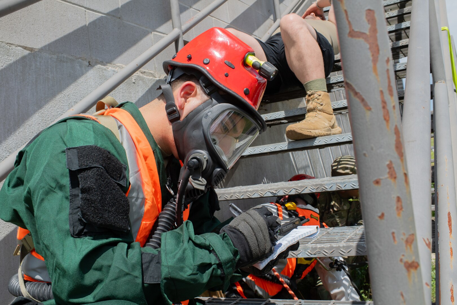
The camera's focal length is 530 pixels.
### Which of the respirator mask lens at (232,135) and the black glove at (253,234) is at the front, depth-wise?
black glove

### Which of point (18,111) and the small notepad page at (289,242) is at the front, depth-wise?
small notepad page at (289,242)

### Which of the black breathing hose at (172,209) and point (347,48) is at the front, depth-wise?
point (347,48)

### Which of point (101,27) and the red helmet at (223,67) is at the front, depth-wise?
red helmet at (223,67)

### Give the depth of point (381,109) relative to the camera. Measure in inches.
27.8

